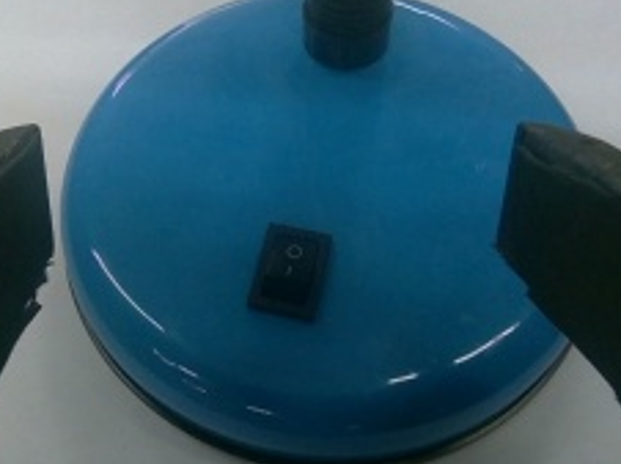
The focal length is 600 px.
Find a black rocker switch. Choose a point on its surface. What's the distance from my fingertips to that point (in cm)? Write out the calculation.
Where the fingertips would meet: pixel (279, 210), depth ~ 11.2 cm
Black rocker switch: pixel (289, 273), depth ~ 13.4 cm
Forward = object depth - fingertip depth = 13.4 - 11.2 = 2.2 cm
Right of the fingertips ~ 0.4 cm
Down from the fingertips ~ 1.6 cm
Distance = sqrt(forward**2 + right**2 + down**2) = sqrt(2.2**2 + 0.4**2 + 1.6**2) = 2.7 cm
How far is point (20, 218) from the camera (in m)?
0.089
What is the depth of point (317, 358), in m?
0.126
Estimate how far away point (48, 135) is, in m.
0.194
